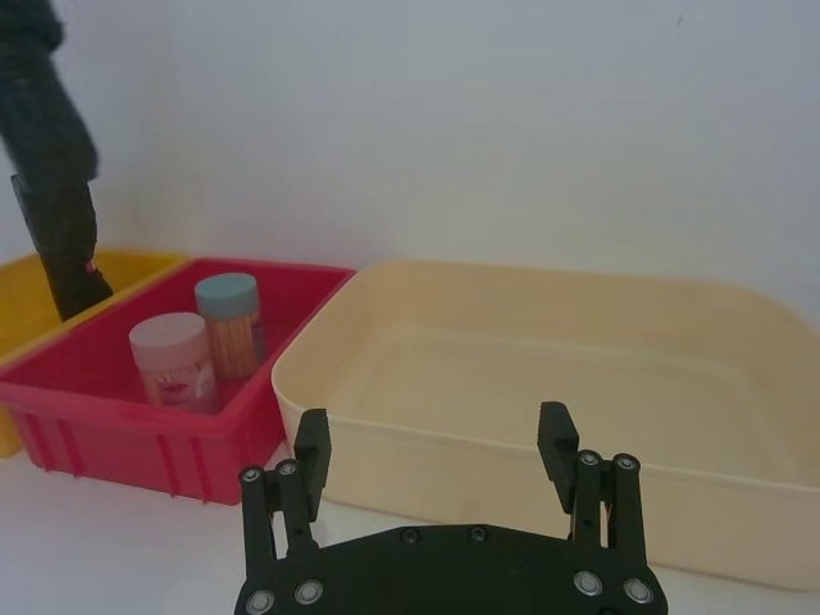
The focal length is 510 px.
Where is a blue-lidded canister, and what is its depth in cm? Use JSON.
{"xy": [228, 295], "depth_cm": 40.2}
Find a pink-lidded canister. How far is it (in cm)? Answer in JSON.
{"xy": [169, 342], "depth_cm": 33.5}
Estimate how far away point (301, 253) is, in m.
0.52
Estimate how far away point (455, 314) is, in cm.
49.6
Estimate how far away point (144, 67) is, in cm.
47.3
